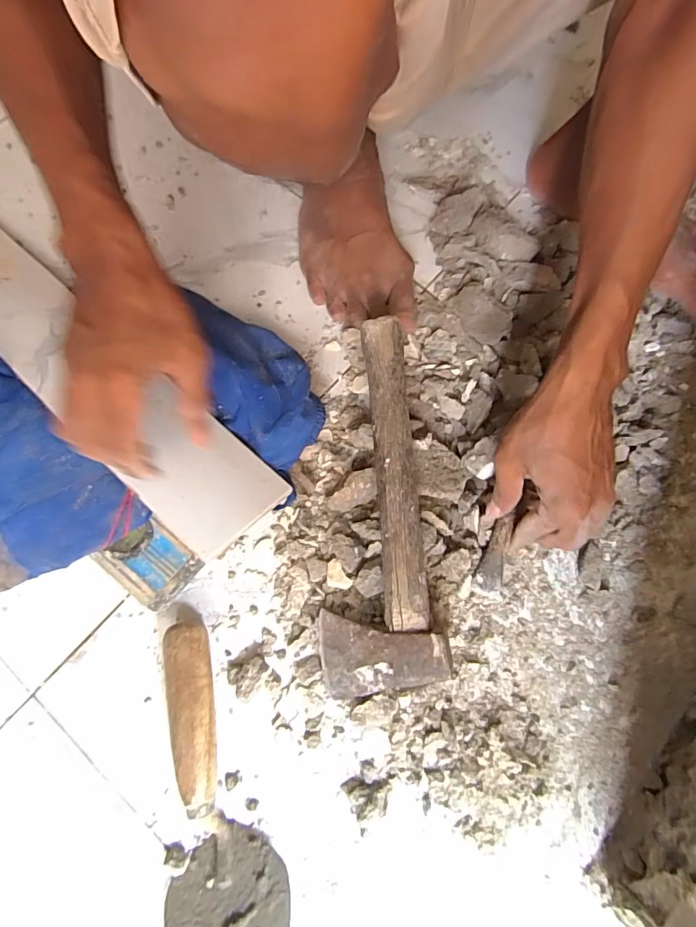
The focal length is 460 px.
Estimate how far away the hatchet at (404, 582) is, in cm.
38.0
